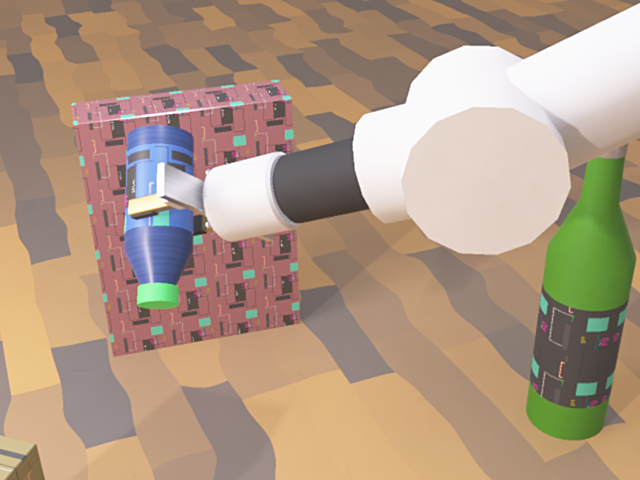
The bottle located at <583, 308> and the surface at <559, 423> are 5.2 inches apart.
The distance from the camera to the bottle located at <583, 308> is 30.1 inches.
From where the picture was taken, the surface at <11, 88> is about 66.2 inches away.
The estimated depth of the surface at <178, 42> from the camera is 75.0 inches.
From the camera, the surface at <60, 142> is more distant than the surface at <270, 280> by 19.3 inches.
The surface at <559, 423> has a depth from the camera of 32.8 inches.
